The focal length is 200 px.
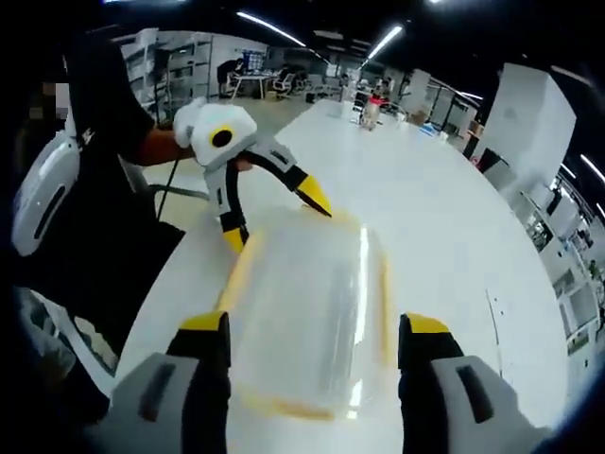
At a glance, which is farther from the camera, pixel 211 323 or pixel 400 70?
pixel 400 70

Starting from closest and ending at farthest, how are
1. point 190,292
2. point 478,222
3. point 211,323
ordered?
point 211,323 < point 190,292 < point 478,222

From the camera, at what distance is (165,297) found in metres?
0.196

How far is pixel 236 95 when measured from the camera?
4.456 m

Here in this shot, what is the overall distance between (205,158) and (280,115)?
3879 millimetres

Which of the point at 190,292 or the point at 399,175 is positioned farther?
the point at 399,175

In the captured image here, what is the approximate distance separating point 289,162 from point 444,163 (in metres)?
0.927

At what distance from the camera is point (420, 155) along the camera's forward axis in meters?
0.761

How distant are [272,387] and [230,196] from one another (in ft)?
0.721

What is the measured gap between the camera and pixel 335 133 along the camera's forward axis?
28.06 inches

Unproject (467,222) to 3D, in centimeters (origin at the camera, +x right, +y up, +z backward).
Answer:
(43.6, 2.0, -44.5)

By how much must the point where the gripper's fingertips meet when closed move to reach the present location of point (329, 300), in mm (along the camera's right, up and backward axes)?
(6, -23, -85)

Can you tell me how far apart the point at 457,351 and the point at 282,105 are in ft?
17.137

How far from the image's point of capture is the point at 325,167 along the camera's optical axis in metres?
0.485

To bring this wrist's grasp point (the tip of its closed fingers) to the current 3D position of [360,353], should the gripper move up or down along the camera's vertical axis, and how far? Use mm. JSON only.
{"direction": "down", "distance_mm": 77}

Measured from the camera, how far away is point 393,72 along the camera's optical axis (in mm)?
4245

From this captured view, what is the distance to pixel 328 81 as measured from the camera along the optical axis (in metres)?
4.509

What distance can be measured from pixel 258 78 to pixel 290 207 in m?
5.547

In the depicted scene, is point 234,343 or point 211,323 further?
point 234,343

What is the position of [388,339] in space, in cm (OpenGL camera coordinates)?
(8.8, -12.8, -19.8)

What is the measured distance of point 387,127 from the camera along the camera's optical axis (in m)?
1.039

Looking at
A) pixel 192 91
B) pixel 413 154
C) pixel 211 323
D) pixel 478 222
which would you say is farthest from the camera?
pixel 192 91

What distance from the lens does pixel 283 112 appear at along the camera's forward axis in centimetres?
364.9

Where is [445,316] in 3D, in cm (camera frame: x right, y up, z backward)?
(20.6, -13.5, -24.0)

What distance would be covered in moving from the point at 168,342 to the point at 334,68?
6454 millimetres

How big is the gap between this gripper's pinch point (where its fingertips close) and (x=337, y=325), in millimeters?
86

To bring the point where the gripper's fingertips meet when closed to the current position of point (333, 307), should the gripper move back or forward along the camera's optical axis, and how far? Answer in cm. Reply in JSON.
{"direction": "forward", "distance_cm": 8.1}
